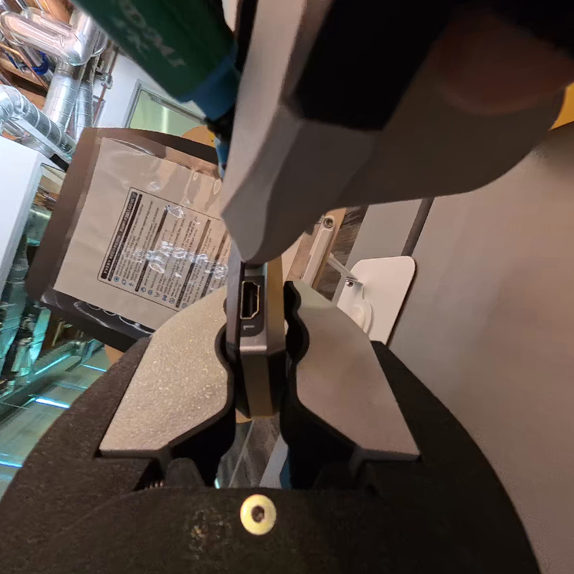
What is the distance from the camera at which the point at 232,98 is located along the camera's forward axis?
0.198ft

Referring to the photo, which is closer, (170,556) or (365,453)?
(170,556)

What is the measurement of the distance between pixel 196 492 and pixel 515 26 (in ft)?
0.271

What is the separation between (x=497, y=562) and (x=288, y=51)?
8.0 centimetres

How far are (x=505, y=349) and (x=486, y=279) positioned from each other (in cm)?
7.4

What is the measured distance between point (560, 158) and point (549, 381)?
0.653 ft

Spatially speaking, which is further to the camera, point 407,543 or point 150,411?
point 150,411

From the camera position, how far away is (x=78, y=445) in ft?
0.186

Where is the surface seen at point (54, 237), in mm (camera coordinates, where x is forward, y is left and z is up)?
(410, 343, 72)

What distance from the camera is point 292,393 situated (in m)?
0.074

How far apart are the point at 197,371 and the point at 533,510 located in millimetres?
256

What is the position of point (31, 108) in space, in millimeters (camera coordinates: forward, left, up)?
(2193, 1968, 1360)

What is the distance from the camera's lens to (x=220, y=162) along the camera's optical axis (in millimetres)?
79

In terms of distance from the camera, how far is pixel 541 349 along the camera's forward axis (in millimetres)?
239

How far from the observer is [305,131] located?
0.042m

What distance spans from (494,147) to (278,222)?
4.3 cm

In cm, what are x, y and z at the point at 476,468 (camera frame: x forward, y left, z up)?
(6.2, -3.8, -3.7)

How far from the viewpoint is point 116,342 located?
36.1 cm

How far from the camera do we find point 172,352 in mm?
84

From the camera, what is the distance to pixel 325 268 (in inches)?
101.98

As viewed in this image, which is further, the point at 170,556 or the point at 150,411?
the point at 150,411
